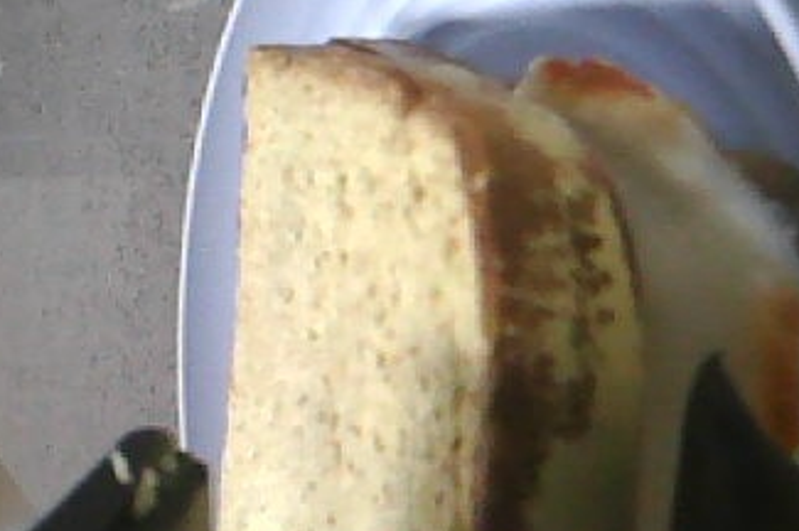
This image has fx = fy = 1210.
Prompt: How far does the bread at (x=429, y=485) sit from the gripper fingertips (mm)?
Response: 16mm

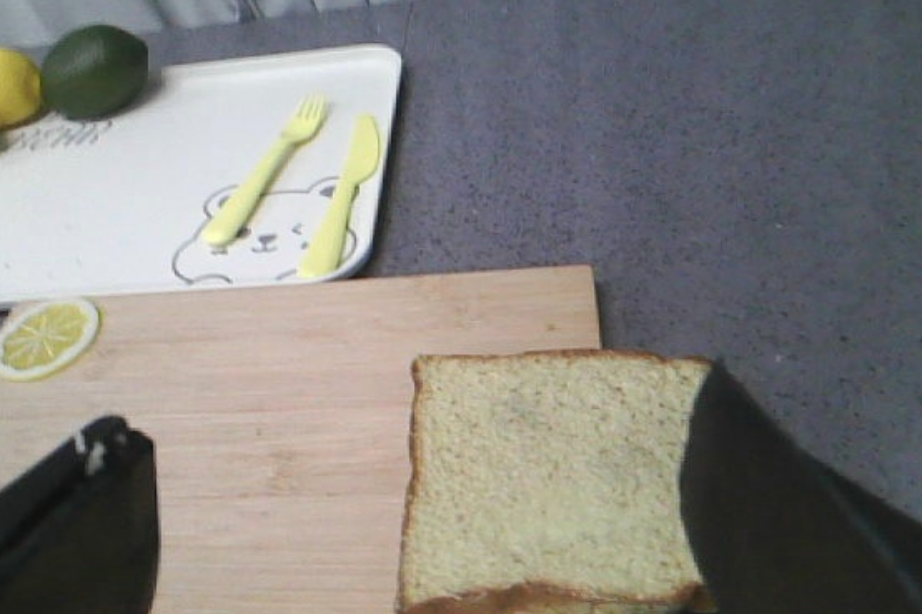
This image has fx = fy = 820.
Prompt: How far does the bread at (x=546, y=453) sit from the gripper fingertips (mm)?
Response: 228mm

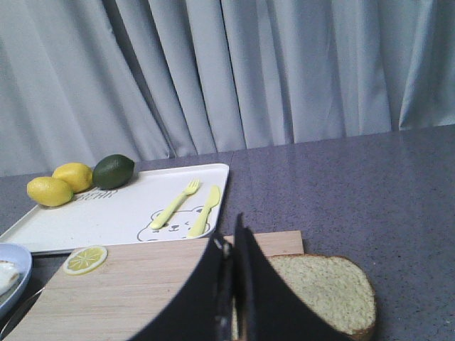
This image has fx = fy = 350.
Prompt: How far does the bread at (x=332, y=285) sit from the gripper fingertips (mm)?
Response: 266mm

